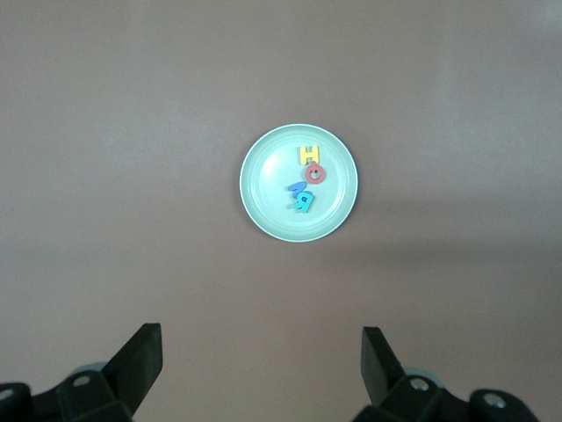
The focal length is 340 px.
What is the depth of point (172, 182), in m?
0.605
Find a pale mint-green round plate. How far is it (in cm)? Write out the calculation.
Position in the image: (272, 167)
Edges: (240, 182), (357, 182)
Span in pixels = 357 − 240 = 117 px
Physical span ≈ 19.9 cm
Depth = focal length × physical span / span in pixels = 340 × 19.9 / 117 = 57.8 cm
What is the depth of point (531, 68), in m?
0.567
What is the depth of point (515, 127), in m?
0.580
